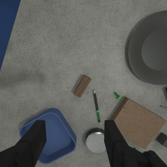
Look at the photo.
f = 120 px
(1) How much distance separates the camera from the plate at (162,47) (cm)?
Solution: 39.3 cm
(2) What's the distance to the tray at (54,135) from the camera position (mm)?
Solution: 445 mm
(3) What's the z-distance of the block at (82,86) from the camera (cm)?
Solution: 38.6 cm
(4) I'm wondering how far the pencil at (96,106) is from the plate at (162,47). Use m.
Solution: 0.295 m
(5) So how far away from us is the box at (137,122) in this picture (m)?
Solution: 0.412 m
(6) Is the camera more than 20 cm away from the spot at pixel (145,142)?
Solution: Yes
